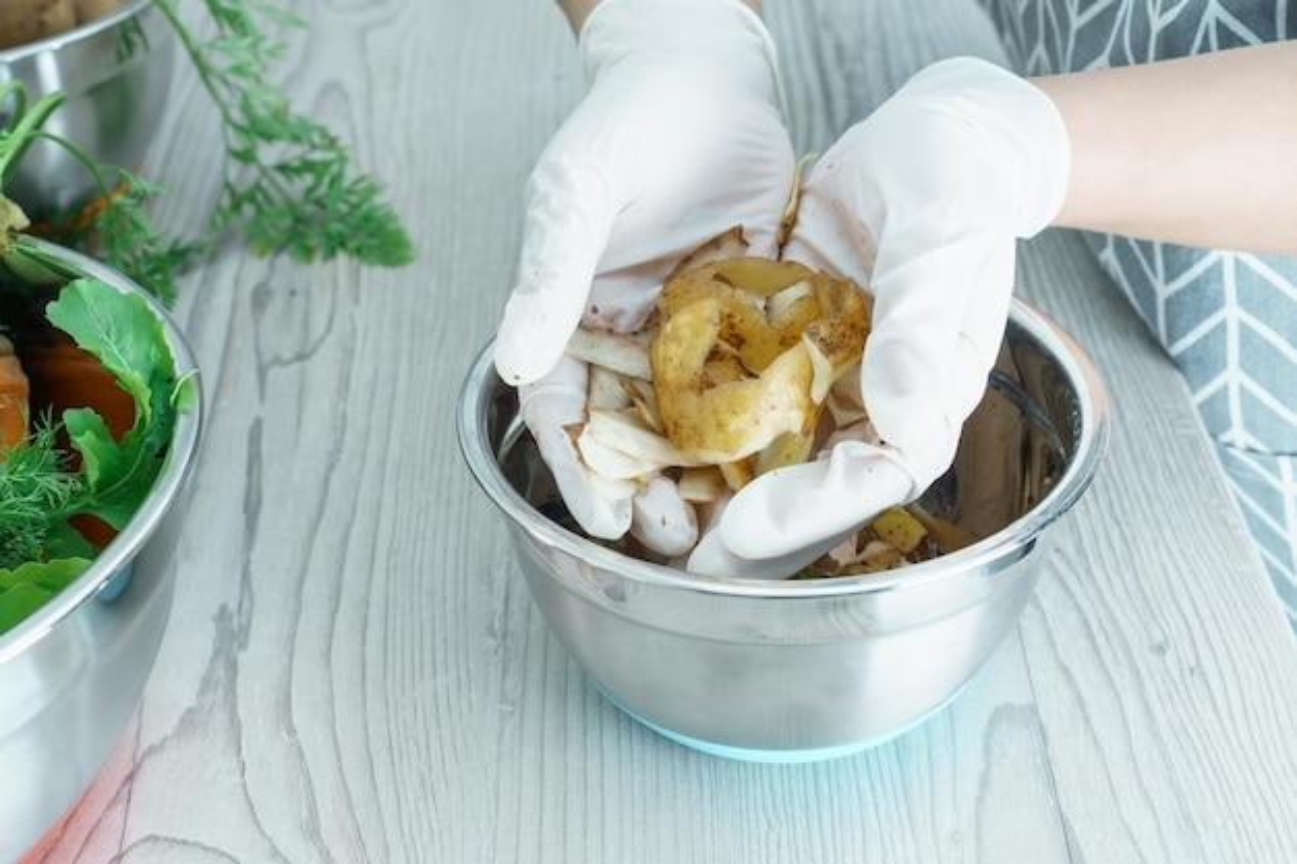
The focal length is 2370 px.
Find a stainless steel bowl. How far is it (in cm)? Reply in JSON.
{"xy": [813, 626], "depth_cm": 75.1}
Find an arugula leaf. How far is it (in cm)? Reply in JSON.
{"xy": [137, 378], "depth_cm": 81.8}
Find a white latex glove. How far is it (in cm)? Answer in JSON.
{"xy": [923, 282], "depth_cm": 78.3}
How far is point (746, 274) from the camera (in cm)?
84.5
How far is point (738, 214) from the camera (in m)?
0.921
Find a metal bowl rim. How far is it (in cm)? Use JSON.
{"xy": [842, 585], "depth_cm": 73.6}
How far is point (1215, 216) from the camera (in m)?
0.893
